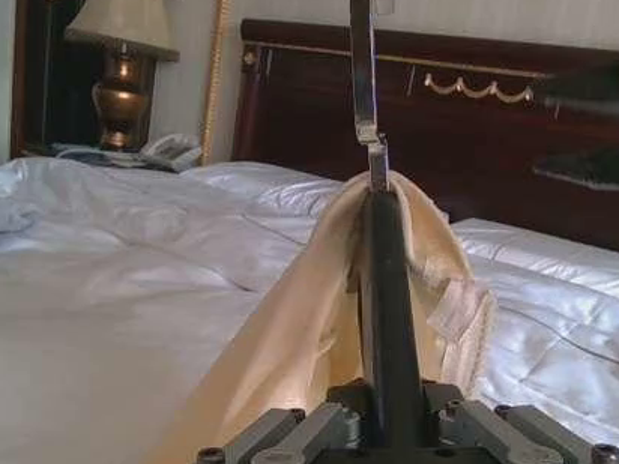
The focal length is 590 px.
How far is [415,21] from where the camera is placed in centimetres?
194.9

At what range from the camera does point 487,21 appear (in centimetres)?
180.5

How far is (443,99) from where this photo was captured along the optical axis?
185.0 centimetres

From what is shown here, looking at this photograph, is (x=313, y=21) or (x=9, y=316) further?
(x=313, y=21)

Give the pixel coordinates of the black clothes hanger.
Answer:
(377, 165)

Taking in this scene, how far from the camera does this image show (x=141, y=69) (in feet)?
8.484

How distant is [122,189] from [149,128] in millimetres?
1518

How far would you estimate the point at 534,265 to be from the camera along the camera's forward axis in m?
1.281

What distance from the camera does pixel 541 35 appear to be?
5.605 feet

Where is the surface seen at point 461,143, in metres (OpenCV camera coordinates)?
(0.476, -0.276, 1.826)

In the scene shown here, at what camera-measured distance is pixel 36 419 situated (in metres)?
0.528

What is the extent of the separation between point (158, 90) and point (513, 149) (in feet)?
5.484

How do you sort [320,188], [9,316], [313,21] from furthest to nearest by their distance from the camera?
[313,21] > [320,188] > [9,316]

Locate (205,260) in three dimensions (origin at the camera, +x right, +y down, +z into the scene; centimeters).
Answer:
(-17.6, 5.0, 102.8)

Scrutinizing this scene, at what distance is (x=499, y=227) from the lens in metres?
1.556

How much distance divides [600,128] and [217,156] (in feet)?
4.989

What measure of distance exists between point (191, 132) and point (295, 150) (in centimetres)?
60.3

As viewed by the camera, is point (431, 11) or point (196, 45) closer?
point (431, 11)
